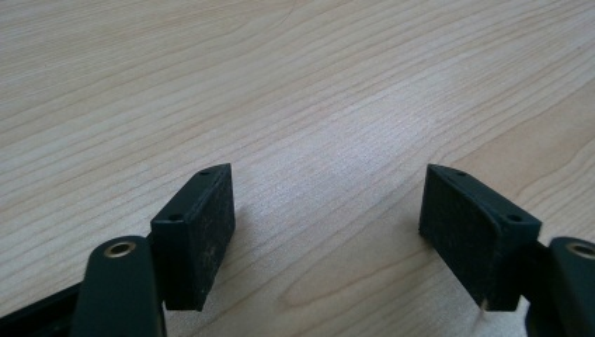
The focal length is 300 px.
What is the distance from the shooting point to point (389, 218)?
2.56 inches

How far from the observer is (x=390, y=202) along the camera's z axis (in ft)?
0.217

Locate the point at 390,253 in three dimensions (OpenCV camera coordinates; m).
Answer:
(0.019, 0.017, 0.062)

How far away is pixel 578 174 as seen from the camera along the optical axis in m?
0.073

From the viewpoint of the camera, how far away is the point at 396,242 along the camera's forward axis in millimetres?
62

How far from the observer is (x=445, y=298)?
57 mm

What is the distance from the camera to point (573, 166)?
0.074 meters

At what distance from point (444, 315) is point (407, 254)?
1.3cm

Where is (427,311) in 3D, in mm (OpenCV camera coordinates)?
(25, 27, 58)

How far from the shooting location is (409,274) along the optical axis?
0.197 ft

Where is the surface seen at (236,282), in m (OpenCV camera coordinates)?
(-0.011, 0.021, 0.054)

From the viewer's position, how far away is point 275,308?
57 mm

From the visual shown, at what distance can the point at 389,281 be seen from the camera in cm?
6.0
